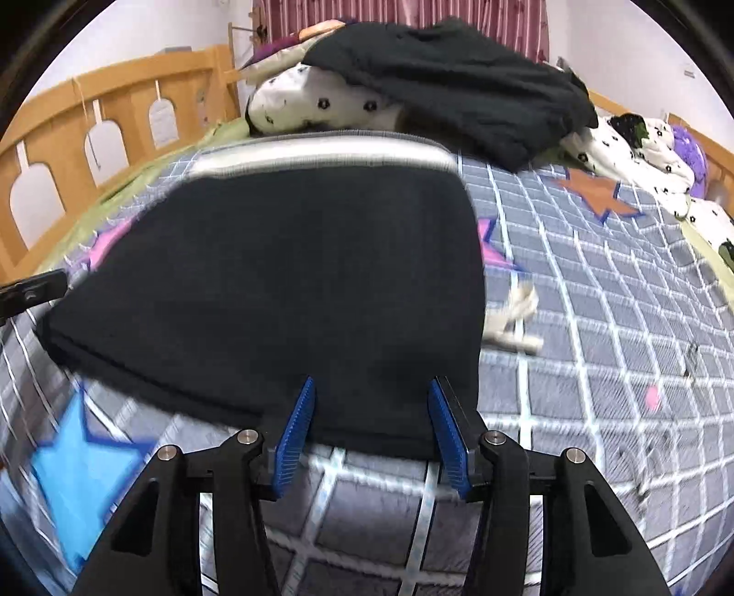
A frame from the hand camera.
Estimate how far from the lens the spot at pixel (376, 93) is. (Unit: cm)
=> 43.3 cm
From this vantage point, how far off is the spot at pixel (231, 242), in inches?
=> 6.7 in
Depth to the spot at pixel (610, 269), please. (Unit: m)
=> 0.200 m
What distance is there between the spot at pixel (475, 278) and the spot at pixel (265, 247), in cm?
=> 12.5 cm
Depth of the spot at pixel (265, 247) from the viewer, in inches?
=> 6.4 in
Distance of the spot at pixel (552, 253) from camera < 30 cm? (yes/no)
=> yes
